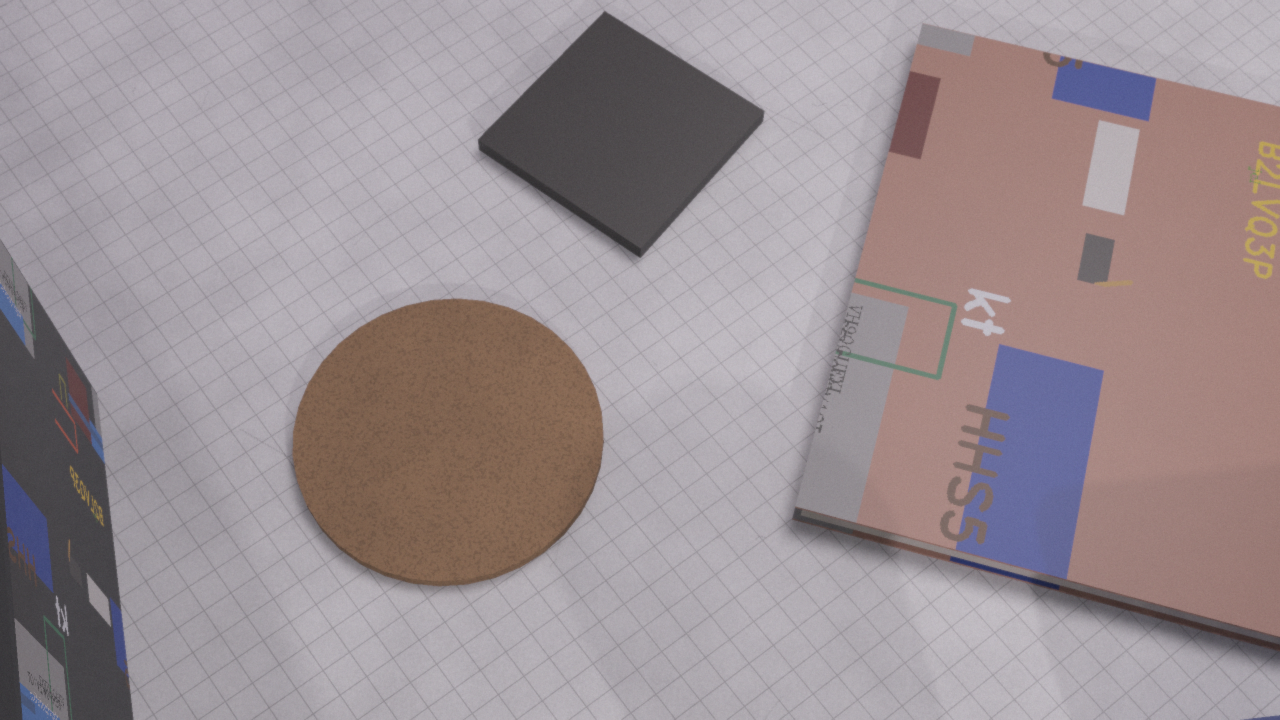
Say the depth of the coaster at (448, 442). I need it in centimeters. Roughly is fine.
46 cm
Determine the distance from the point at (1023, 577) to the coaster at (448, 442). I need it in centimeters. Roughly is fine.
16 cm
The point at (1023, 577) and the point at (1020, 7): which of them is farther from the lens?
the point at (1020, 7)
How far does the tile at (621, 132) lie from the point of view of this shot (centimeters)? Roughly is fine.
51 cm
What's the distance to the point at (44, 294) from the camera position (centimeters)? Roughly is fine.
49 cm
What's the distance to the point at (1043, 400) from the camera position (centimeters)? Roughly is fine.
47 cm
